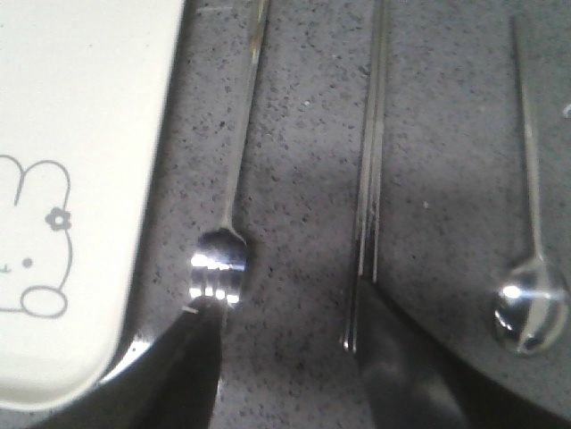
left/right distance from the fingertips to the slim silver utensil handle @ <252, 53>
Answer in inches.
0.8 to the left
How much reach is still needed along the approach axis to get level with the silver fork @ <219, 258>? Answer in inches. Leave out the unit.
3.4
How far the fingers are from the spoon @ <532, 298>? Answer in inches. Leave out the unit.
6.4
how much to nudge the hand left or right for the silver fork @ <219, 258>
Answer in inches.
1.3 to the left
Given the gripper's current pointing direction, how far ahead of the fingertips is the slim silver utensil handle @ <252, 53>? Answer in inches. Leave out the unit.
6.0
Report the slim silver utensil handle @ <252, 53>'s offset above or below the gripper's aim line in the tool frame. Answer in inches.
2.5 up
